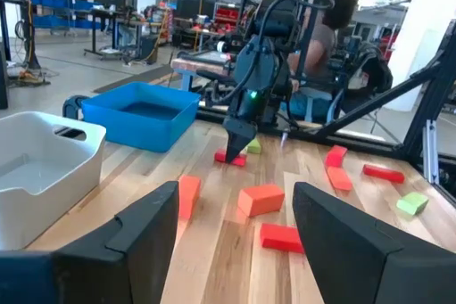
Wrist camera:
Question: Whats the length of the orange block at (261,198)
Report lengths in mm. No need to be exact.
Answer: 69mm

Question: To pick up the orange block at (261,198), how wide is it across? Report lengths in mm. No need to be exact.
Answer: 39mm

Question: Which is closest to the camera between the orange block at (261,198) and the teal bin?
Answer: the orange block

